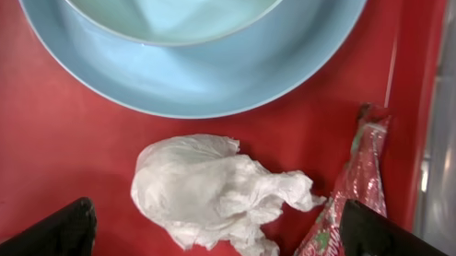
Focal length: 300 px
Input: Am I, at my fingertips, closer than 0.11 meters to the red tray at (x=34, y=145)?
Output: no
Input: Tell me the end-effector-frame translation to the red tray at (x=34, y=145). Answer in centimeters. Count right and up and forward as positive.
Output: -10.8, -2.4, 7.6
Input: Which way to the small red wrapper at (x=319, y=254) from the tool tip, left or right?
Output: right
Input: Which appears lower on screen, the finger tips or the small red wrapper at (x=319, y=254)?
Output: the small red wrapper at (x=319, y=254)
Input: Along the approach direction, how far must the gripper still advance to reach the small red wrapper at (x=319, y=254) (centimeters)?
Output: 4.4
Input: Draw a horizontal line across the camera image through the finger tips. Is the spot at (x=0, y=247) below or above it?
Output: below
